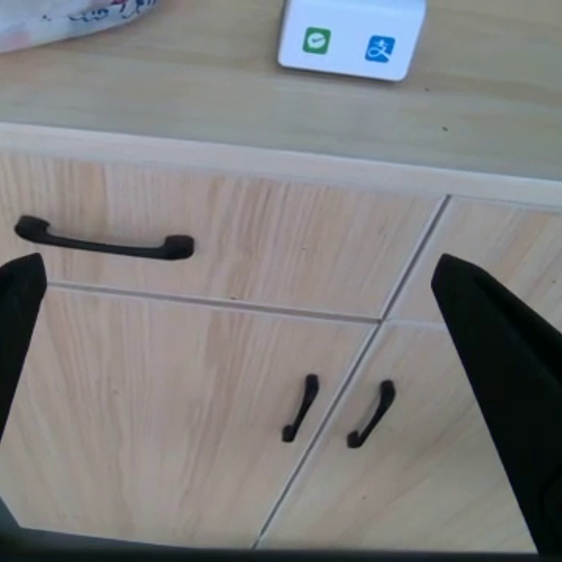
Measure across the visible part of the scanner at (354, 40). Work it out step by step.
Actual size ≈ 9.4 cm
Opposite edges: (280, 40), (417, 40)
Size in the image = 417 − 280 = 137 px
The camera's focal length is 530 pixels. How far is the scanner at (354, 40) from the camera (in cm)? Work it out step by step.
Depth = focal length × actual size ÷ size in the image = 530 × 9.4 ÷ 137 = 36.4 cm
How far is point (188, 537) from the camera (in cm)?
92.9
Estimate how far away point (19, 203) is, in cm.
36.3
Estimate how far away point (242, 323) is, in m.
0.440
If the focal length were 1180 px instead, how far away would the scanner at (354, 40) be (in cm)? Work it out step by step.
Depth = focal length × actual size ÷ size in the image = 1180 × 9.4 ÷ 137 = 81.0 cm
